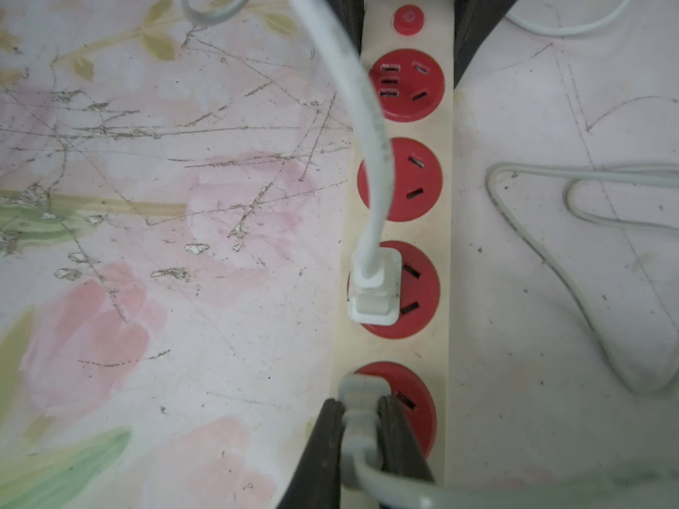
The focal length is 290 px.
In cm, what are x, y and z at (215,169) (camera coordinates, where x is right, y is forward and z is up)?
(-7.1, 16.9, 4.6)

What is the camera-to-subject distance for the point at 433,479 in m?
0.061

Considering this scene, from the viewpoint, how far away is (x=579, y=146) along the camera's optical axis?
0.148m

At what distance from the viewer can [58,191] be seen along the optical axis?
176mm

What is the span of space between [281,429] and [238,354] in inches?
1.56

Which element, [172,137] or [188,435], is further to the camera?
[172,137]

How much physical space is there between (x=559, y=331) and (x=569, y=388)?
0.024 meters

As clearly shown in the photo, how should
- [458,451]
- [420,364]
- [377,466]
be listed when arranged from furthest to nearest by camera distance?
[458,451] > [420,364] > [377,466]

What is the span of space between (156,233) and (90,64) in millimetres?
123

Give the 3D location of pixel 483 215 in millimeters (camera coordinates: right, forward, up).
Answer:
(77, 147, 19)

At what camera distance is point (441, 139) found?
12.2cm

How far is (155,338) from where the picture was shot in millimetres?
153

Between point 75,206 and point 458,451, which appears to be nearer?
point 458,451

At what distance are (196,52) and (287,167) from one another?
0.324ft

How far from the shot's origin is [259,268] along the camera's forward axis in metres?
0.154

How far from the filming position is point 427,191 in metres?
0.116

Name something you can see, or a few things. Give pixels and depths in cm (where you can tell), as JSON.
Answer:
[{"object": "grey plug", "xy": [361, 390], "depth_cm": 9.4}, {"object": "cream-beige power strip", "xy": [446, 246], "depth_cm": 11.1}, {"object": "white plug", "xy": [375, 286]}, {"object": "red switch", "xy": [408, 18], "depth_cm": 13.7}]

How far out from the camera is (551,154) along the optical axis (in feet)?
0.489
